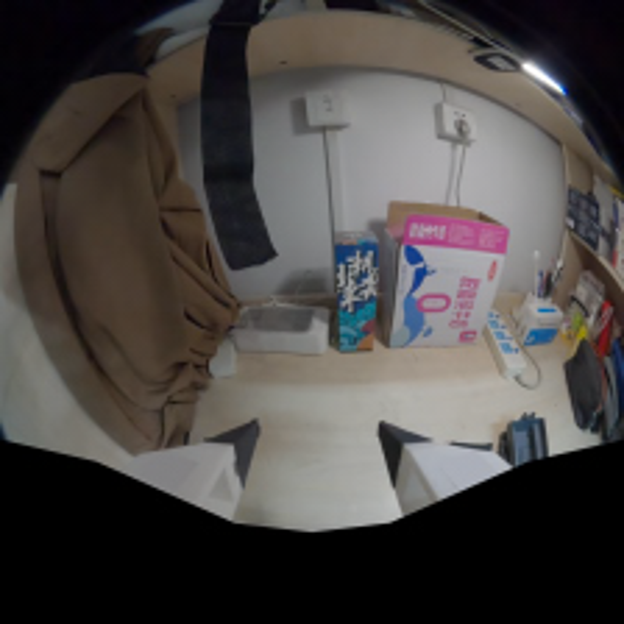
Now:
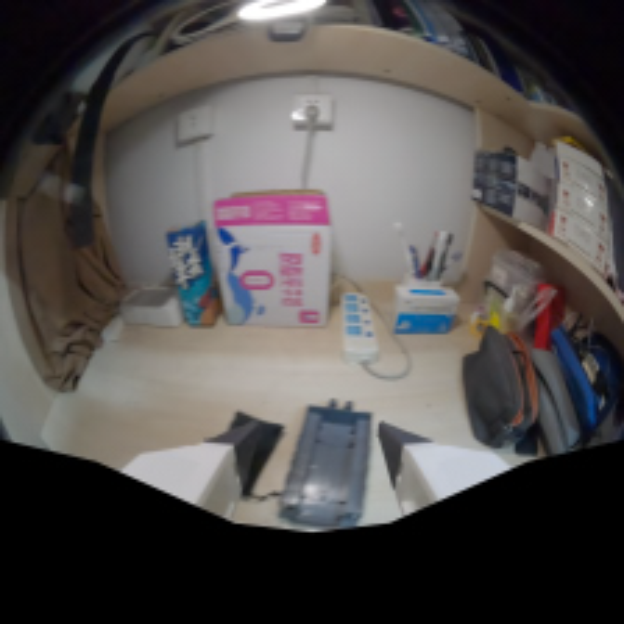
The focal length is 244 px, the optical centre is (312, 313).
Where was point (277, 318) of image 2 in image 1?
[439, 339]
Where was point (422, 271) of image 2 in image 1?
[544, 292]
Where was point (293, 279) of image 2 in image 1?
[466, 303]
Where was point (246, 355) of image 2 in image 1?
[424, 381]
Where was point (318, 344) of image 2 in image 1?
[478, 362]
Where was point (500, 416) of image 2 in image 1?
[592, 407]
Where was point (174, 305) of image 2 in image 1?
[323, 328]
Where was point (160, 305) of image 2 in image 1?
[304, 329]
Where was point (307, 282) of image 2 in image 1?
[476, 305]
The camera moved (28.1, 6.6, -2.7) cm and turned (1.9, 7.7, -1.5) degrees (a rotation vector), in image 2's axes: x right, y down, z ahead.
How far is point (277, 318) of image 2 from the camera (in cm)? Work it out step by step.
Same point in image 1: (439, 339)
Lens distortion: too large to triangulate
Depth ≈ 52.5 cm
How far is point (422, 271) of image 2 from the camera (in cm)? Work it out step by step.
Same point in image 1: (544, 292)
Lens distortion: too large to triangulate
Depth ≈ 48.4 cm
